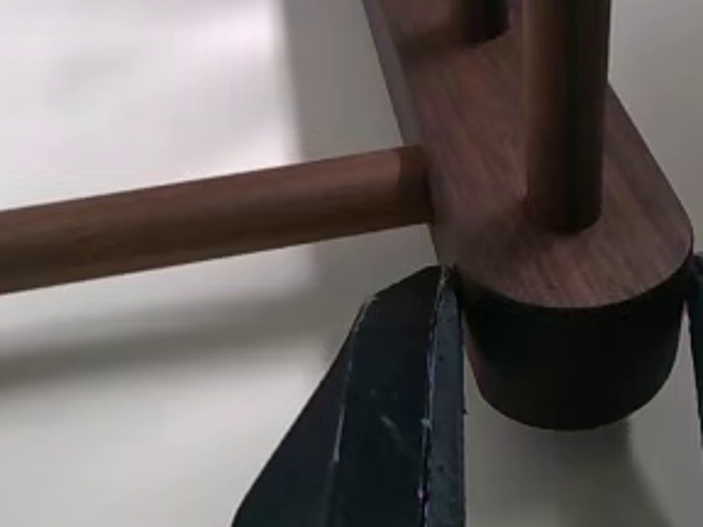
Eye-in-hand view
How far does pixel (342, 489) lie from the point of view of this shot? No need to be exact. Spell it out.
seven centimetres
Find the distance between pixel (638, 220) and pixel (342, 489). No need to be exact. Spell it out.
four centimetres
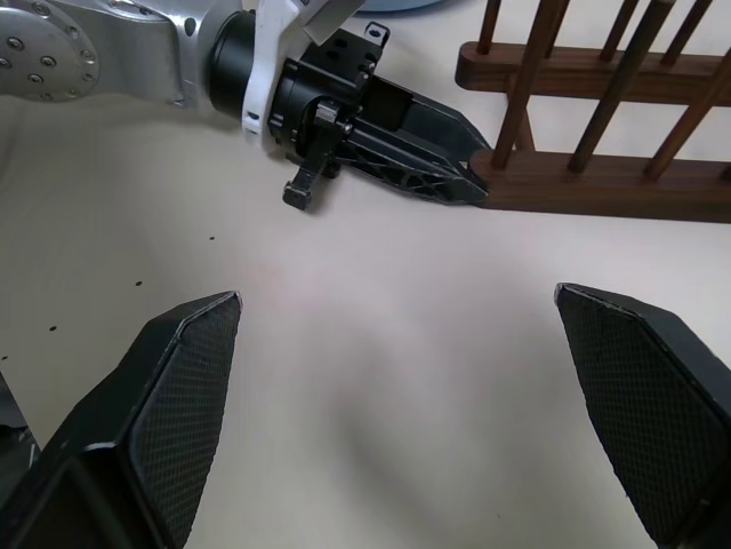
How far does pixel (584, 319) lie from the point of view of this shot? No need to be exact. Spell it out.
nine centimetres
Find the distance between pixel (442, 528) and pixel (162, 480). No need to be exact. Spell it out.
thirteen centimetres
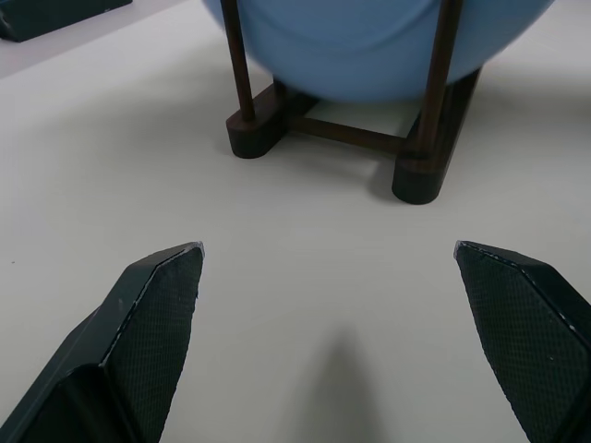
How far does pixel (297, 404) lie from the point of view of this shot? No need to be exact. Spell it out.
twelve centimetres
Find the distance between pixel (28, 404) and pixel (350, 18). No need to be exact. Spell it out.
seventeen centimetres
